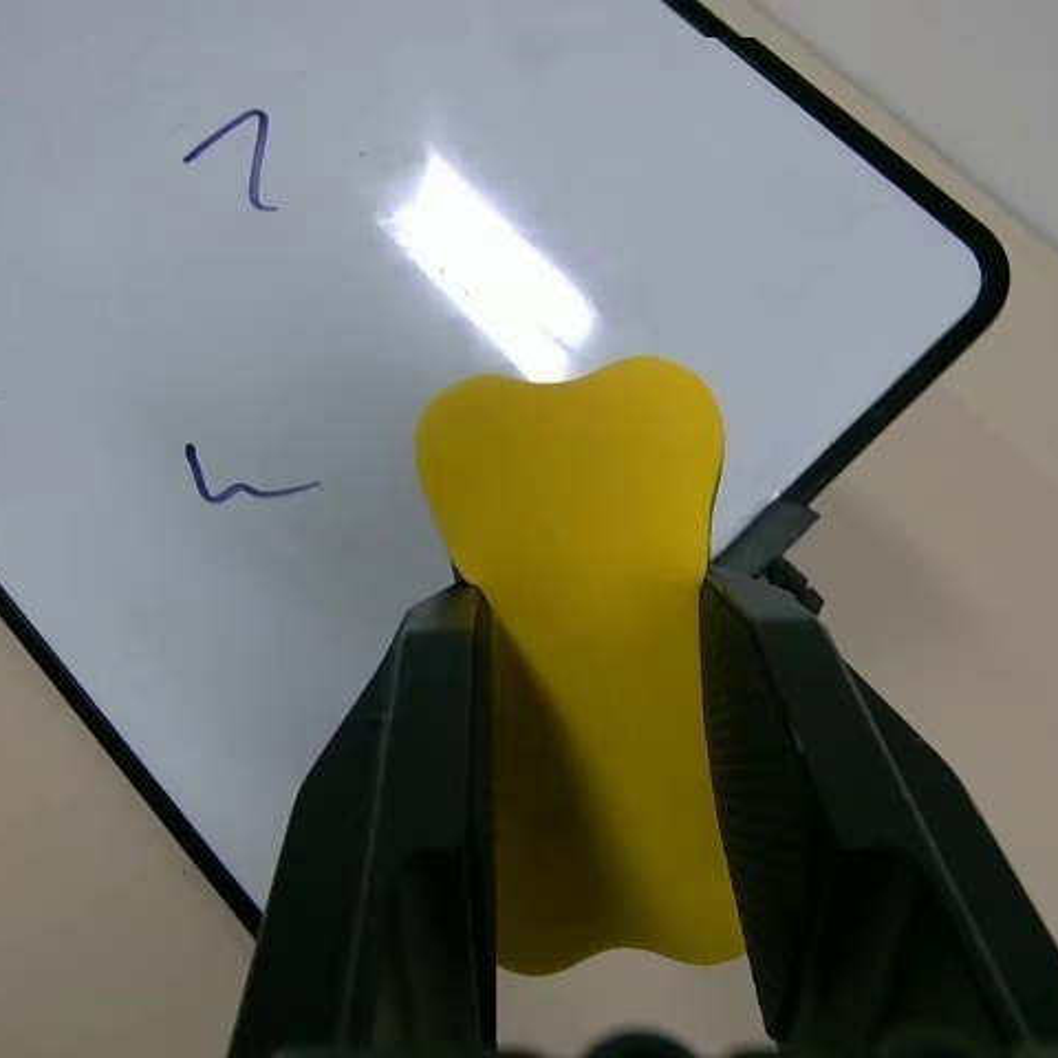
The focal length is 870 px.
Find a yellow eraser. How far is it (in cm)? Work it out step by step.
Location: (585, 576)
Edge pixels: (566, 382), (602, 951)
Size in pixels = sqrt((602 - 566)^2 + (951 - 382)^2) = 570 px
True size: about 6.6 cm
Distance = focal length * true size / size in pixels = 870 * 6.6 / 570 = 10.1 cm
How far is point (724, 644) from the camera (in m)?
0.09
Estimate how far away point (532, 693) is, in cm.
9.5
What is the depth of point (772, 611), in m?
0.08
